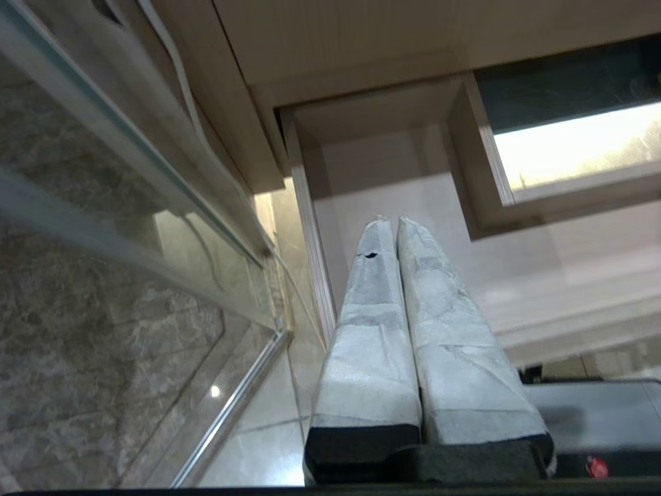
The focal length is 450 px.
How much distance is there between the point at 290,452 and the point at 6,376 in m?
0.557

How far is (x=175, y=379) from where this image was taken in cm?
85.3

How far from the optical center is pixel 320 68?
49.8cm

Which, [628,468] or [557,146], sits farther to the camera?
[557,146]

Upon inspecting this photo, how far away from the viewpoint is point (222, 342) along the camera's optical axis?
2.873 feet

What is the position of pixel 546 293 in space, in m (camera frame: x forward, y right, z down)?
(0.664, 0.329, 0.070)

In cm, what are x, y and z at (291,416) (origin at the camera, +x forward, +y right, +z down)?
(85.2, -7.5, 32.4)

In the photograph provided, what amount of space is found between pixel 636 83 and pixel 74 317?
3.798ft

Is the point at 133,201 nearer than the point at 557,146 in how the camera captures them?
Yes

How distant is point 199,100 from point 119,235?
0.793ft

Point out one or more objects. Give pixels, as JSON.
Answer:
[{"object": "glass wall", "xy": [51, 241]}]

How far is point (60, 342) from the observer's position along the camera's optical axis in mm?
884

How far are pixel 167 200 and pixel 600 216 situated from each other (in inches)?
25.42

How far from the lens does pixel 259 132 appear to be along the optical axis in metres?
0.590

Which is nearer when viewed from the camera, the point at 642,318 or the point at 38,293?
the point at 642,318

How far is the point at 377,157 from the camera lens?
0.727 metres

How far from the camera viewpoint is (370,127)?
27.72 inches

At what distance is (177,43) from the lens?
413mm
